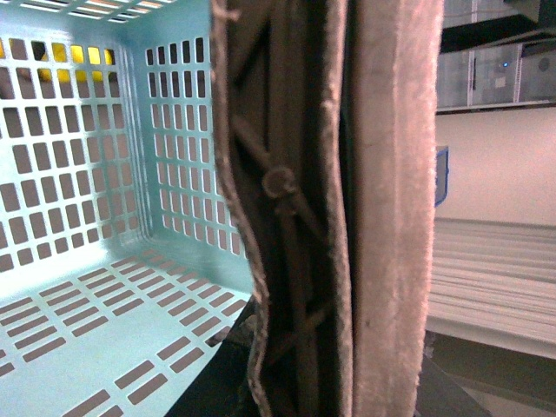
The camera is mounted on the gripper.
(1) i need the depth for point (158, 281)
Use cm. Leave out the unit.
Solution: 31.1
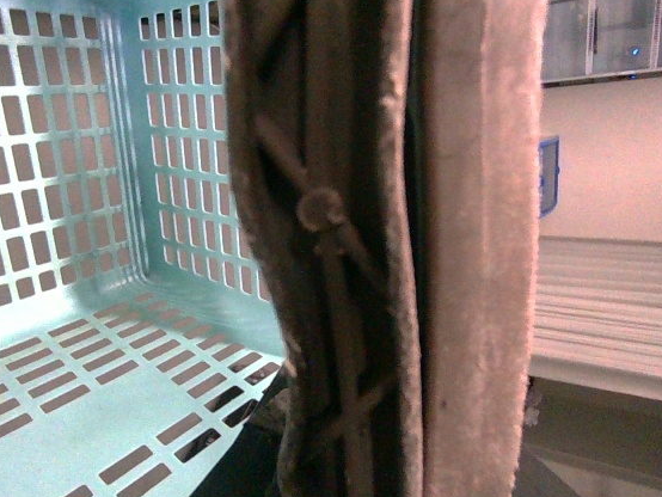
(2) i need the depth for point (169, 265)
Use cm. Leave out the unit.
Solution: 35.0
